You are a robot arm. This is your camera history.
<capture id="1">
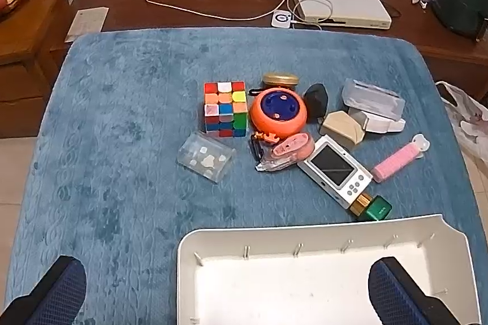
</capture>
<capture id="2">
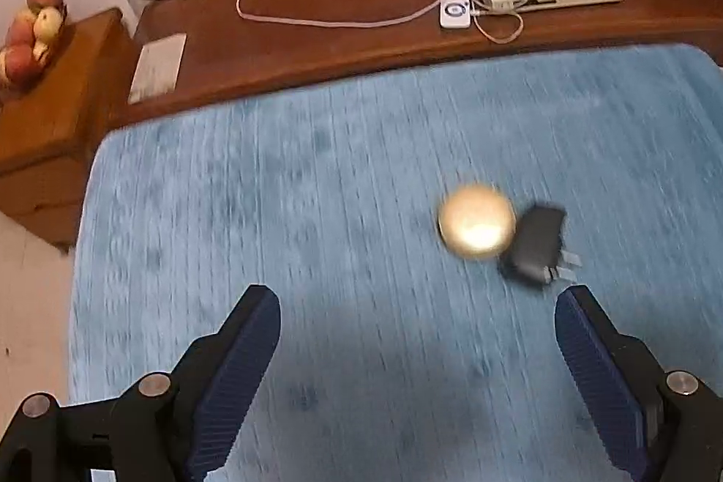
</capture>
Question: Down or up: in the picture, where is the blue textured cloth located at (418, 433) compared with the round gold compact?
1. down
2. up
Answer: 1

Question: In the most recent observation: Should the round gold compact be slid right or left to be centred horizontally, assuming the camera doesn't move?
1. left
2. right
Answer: 1

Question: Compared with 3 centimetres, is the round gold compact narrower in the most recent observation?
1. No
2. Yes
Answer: 1

